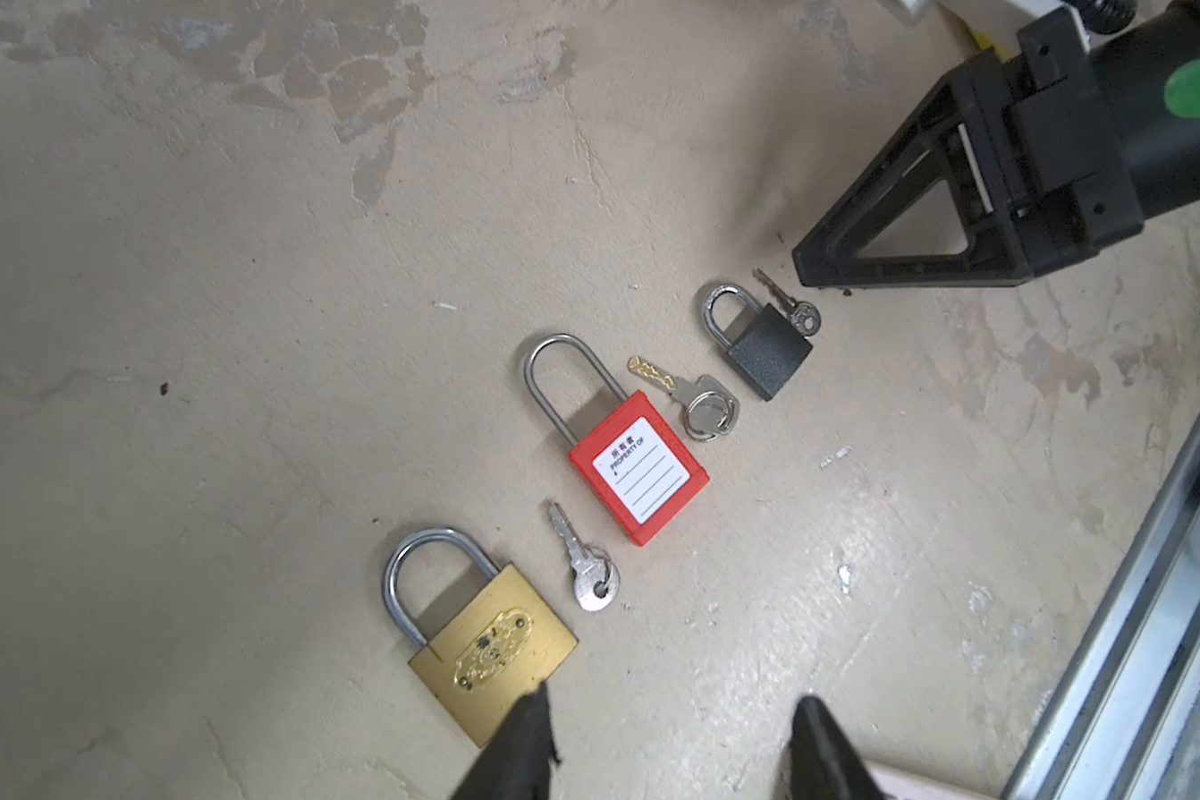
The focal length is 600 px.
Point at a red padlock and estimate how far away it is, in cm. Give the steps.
Location: (638, 465)
Endpoints: (570, 459), (647, 399)
Apparent size = √((647 − 570)² + (459 − 399)²) = 98 px
True size ≈ 3.8 cm
Distance from the camera = focal length × true size ÷ apparent size = 600 × 3.8 ÷ 98 = 23.3 cm
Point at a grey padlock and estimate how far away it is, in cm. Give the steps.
Location: (769, 350)
Endpoints: (709, 292), (792, 375)
Apparent size = √((792 − 709)² + (375 − 292)²) = 117 px
True size ≈ 5.2 cm
Distance from the camera = focal length × true size ÷ apparent size = 600 × 5.2 ÷ 117 = 26.7 cm
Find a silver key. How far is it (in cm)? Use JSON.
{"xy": [595, 574], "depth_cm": 24.5}
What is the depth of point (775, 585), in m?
0.260
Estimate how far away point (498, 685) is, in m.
0.217
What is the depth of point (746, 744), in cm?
24.6
